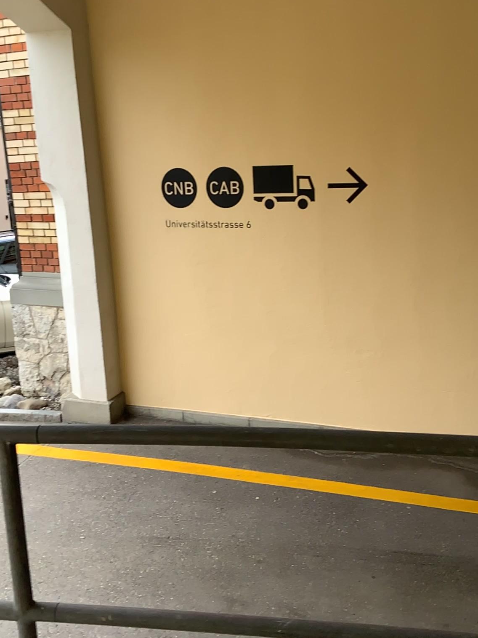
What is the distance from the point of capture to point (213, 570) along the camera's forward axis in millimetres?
3953

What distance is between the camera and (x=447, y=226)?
476 cm

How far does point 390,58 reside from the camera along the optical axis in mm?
4577

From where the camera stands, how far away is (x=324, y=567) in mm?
3943

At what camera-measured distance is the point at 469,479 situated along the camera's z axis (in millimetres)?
4750

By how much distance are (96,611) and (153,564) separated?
256 centimetres

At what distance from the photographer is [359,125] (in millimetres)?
4794

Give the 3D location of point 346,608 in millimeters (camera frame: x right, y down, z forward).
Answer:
(570, 1531, 3662)

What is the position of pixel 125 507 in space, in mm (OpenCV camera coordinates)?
(-778, 1284, 4681)

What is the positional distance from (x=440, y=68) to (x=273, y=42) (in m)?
1.23

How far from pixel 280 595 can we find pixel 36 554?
150 cm

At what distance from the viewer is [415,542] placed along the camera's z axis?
414 centimetres

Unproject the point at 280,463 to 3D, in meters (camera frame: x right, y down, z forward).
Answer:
(0.30, 1.04, 4.93)

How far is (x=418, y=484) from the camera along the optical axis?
472 cm

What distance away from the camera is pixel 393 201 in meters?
4.86
